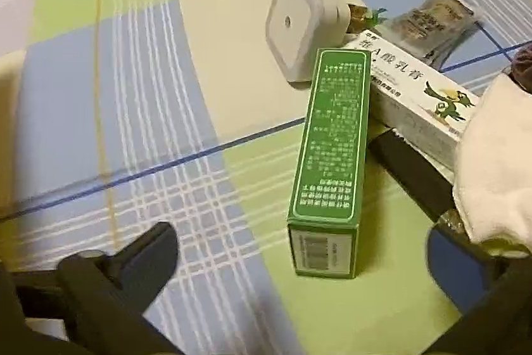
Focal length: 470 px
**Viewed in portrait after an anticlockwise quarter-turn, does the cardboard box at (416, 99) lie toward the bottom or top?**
Top

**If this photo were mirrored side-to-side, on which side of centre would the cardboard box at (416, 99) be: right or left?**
Left

